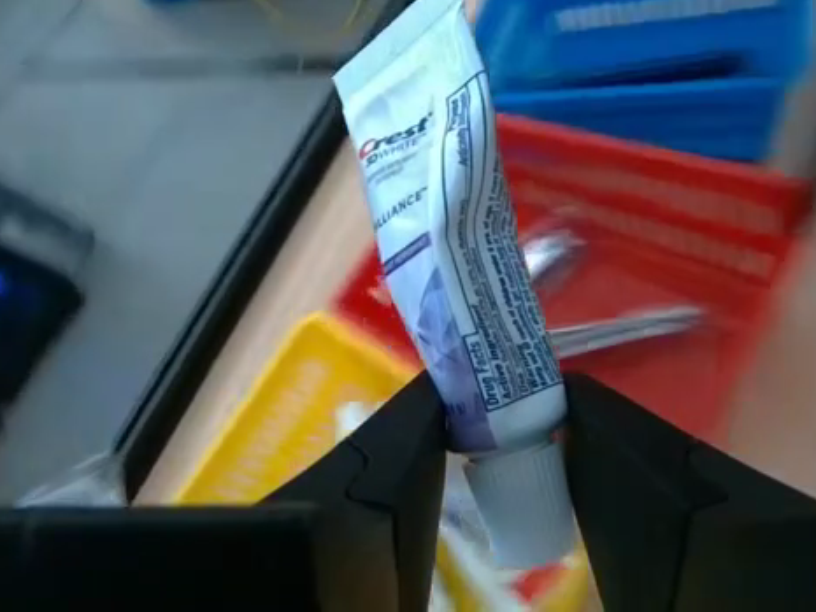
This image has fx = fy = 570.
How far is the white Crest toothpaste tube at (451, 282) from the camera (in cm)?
9.6
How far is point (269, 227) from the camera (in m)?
0.357
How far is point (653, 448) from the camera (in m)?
0.072
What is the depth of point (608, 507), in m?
0.080
